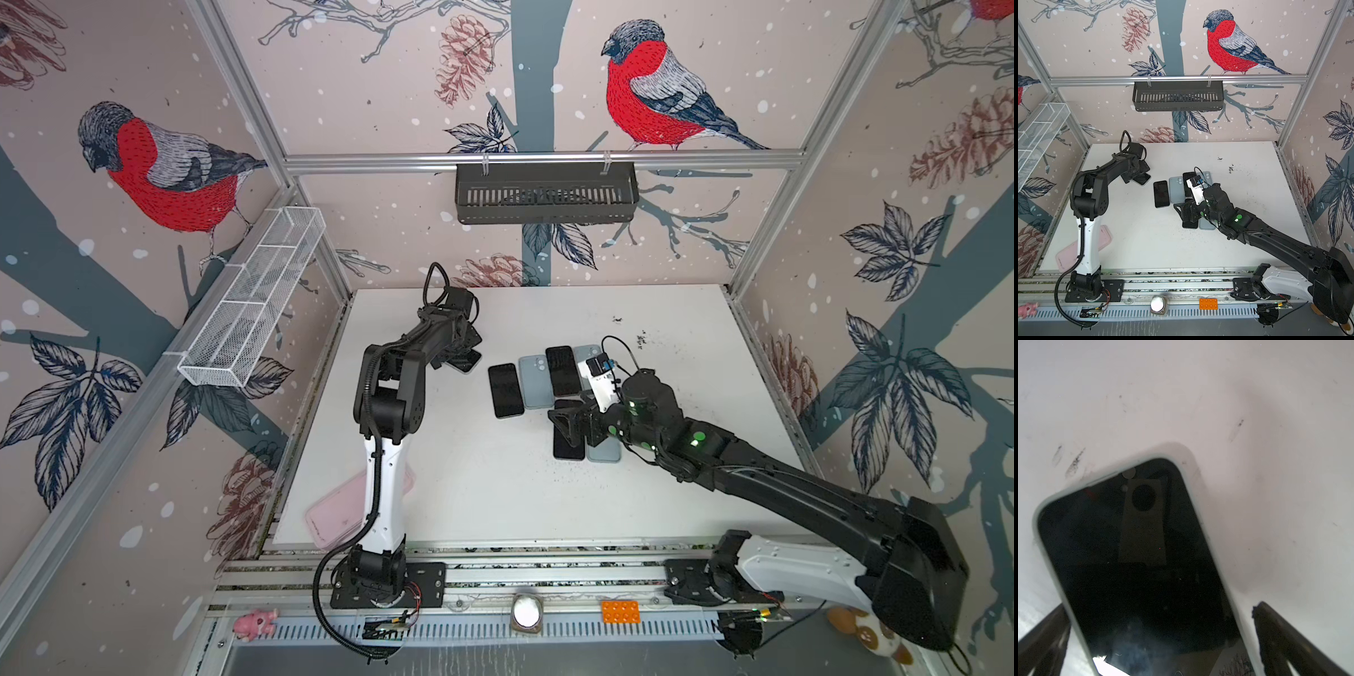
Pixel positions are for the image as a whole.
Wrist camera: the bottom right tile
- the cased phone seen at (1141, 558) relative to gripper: 1.0 centimetres to the left, then 2.4 centimetres up, then 0.9 centimetres forward
